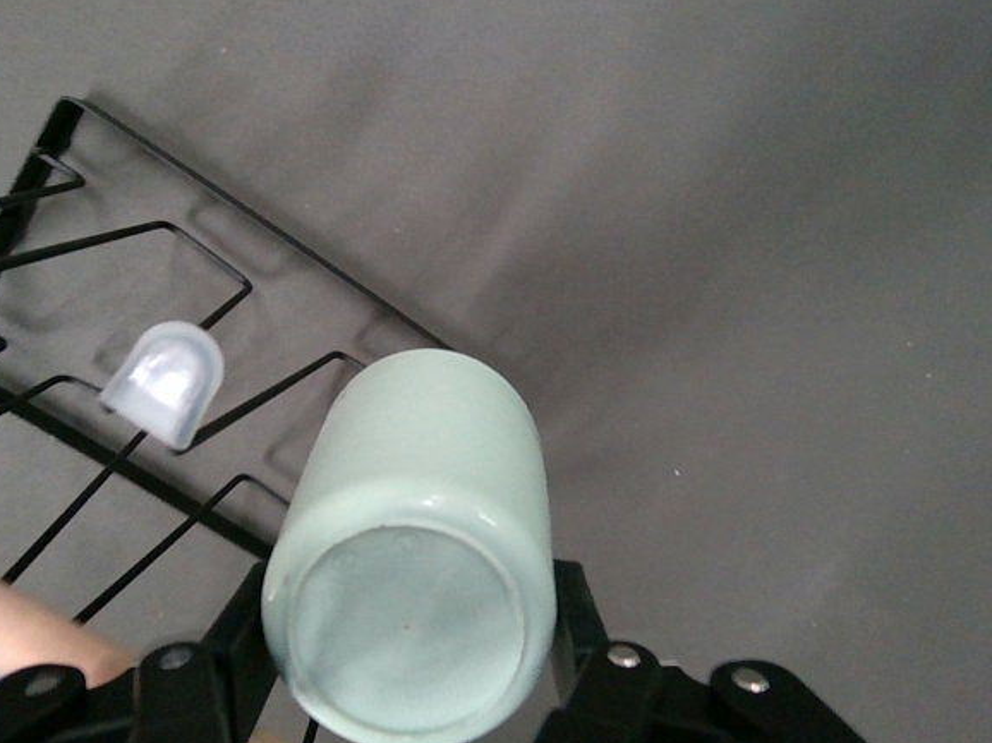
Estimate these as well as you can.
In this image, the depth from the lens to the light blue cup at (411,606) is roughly 12.1 cm.
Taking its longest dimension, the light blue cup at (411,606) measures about 9.2 cm.
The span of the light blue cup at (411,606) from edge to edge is 5.3 cm.
